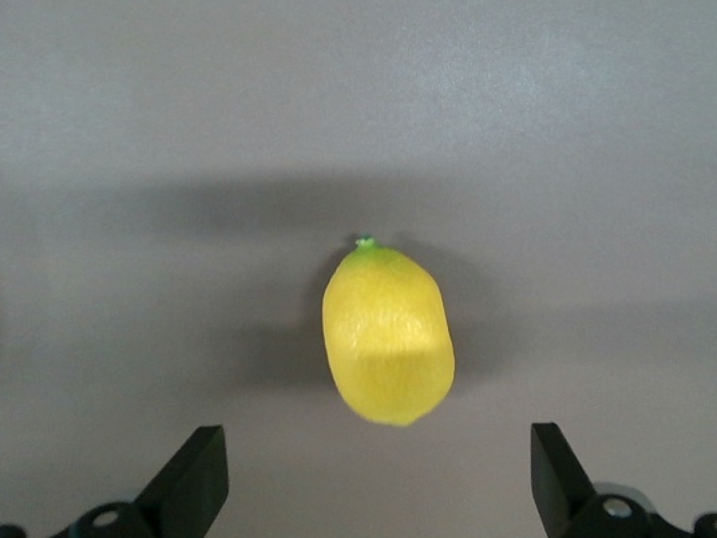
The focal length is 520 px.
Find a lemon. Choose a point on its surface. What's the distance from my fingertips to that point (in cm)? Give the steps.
Where the fingertips would meet: at (379, 431), depth ≈ 16.4 cm
Lemon: at (388, 344), depth ≈ 22.8 cm
Forward = object depth − fingertip depth = 22.8 − 16.4 = 6.4 cm
Right of the fingertips ≈ 0.0 cm
Down from the fingertips ≈ -1.5 cm
Total distance = √(forward² + right² + down²) = √(6.4² + 0.0² + (-1.5)²) = 6.6 cm
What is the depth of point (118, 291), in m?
0.279
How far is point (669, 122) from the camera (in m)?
0.262
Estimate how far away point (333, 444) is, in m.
0.298
